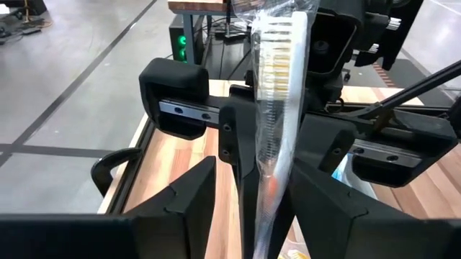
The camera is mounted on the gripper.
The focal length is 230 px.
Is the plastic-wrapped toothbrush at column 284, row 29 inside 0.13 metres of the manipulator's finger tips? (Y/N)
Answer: Y
